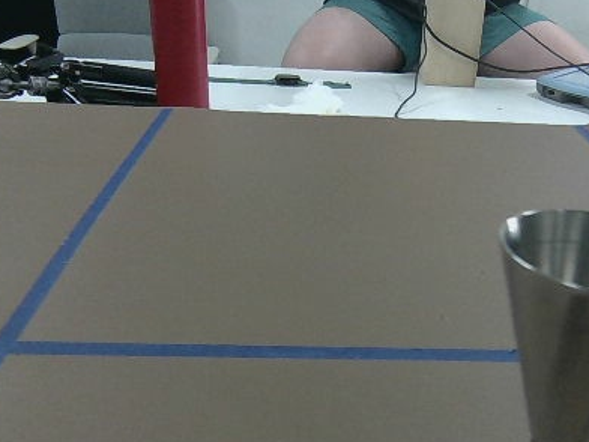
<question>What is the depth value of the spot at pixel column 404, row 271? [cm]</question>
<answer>40.1</answer>
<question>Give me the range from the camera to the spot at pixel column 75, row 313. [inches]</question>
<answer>14.0</answer>
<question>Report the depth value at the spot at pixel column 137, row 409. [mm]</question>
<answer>288</answer>
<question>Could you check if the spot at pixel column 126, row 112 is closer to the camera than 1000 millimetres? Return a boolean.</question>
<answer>true</answer>
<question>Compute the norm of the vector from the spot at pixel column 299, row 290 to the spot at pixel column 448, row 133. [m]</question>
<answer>0.329</answer>
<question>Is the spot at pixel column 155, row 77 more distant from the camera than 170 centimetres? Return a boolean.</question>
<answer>false</answer>
